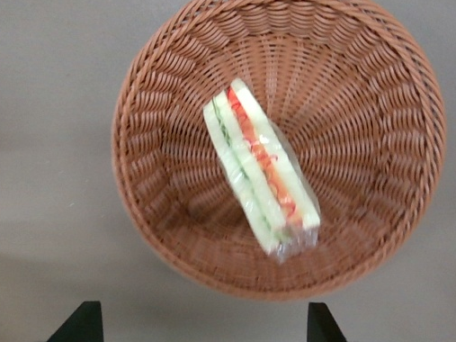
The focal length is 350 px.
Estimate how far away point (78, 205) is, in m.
0.395
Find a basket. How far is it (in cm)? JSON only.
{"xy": [339, 128], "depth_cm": 33.4}
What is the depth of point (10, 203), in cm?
39.8
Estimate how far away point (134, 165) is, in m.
0.326
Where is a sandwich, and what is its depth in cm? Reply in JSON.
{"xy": [261, 167], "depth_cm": 27.2}
